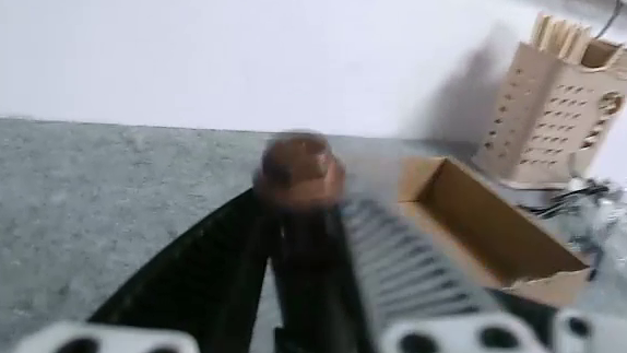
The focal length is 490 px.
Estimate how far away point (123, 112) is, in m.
0.440
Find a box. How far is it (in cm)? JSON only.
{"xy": [498, 245], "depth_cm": 40.0}
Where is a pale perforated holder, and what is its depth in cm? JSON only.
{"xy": [558, 106], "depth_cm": 50.9}
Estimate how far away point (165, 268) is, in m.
0.096
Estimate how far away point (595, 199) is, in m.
0.486
